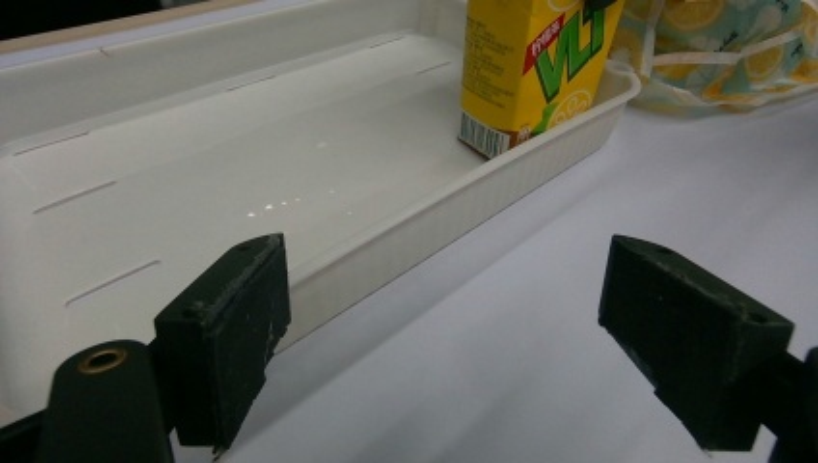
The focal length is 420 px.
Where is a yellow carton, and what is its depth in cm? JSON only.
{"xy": [537, 41], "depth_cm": 18.7}
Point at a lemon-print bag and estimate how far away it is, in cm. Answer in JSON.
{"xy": [720, 53], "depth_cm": 28.3}
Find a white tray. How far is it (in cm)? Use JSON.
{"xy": [203, 137], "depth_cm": 24.5}
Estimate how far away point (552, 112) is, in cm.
22.1
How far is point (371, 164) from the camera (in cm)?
23.4
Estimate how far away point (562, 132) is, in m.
0.20
